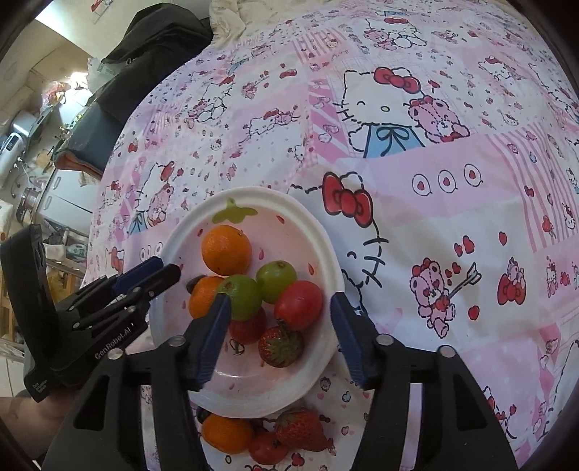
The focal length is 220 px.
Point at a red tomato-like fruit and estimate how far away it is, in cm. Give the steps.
Pixel: (298, 306)
Opposite edges: (284, 326), (315, 284)
Span in the image = √((315 − 284)² + (326 − 284)²) = 52 px
Real span ≈ 3.3 cm
Distance from the camera = focal length × real span / span in the image = 220 × 3.3 / 52 = 14.0 cm
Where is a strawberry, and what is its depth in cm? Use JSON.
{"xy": [280, 347], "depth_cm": 13.2}
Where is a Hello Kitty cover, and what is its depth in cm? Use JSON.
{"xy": [423, 126], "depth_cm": 13.8}
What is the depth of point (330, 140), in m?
0.172
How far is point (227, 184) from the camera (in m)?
0.222
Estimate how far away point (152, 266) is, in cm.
19.6
